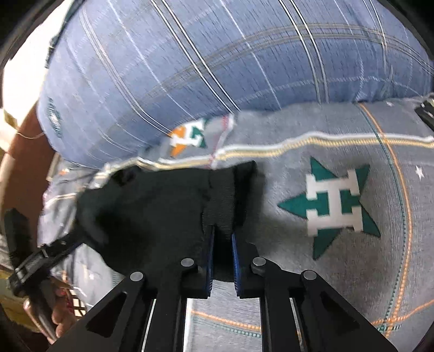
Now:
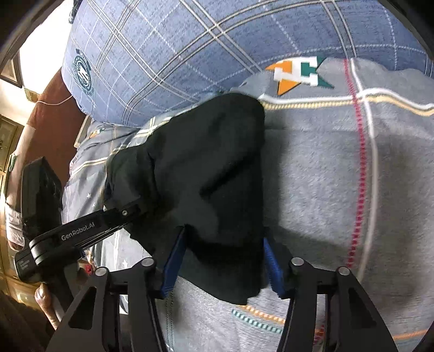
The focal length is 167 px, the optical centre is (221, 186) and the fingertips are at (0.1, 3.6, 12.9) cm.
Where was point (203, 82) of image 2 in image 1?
[136, 141]
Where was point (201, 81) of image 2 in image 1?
[134, 140]
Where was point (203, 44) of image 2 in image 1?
[131, 117]
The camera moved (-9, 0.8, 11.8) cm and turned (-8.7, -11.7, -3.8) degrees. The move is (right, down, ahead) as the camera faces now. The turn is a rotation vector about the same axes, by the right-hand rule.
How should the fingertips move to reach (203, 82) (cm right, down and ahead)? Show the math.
In image 1: (136, 141)
Lens distortion: too large to triangulate
Estimated depth ≈ 25.2 cm
Right of the camera ≈ -3.2 cm
Down from the camera ≈ -18.4 cm
From the fingertips = (right, down, depth) − fingertips = (-3.2, -18.4, 25.2) − (0.1, 3.6, 12.9) = (-3.3, -22.0, 12.3) cm
Between the fingers? no
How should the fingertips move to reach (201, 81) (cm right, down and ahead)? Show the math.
In image 1: (134, 140)
Lens distortion: too large to triangulate
Estimated depth ≈ 25.0 cm
Right of the camera ≈ -3.5 cm
Down from the camera ≈ -18.6 cm
From the fingertips = (right, down, depth) − fingertips = (-3.5, -18.6, 25.0) − (0.1, 3.6, 12.9) = (-3.6, -22.2, 12.1) cm
Between the fingers? no
